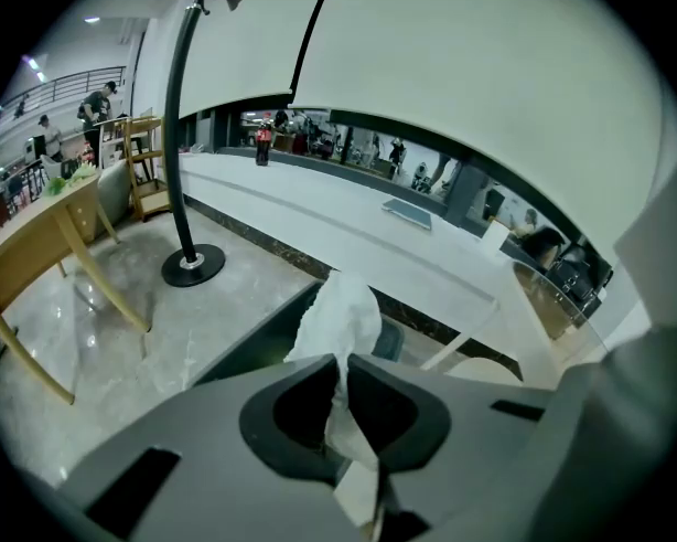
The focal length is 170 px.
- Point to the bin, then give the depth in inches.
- <265, 335>, 8.7 inches
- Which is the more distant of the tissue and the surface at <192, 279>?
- the surface at <192, 279>
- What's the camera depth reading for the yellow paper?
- I can't find the yellow paper in this picture.
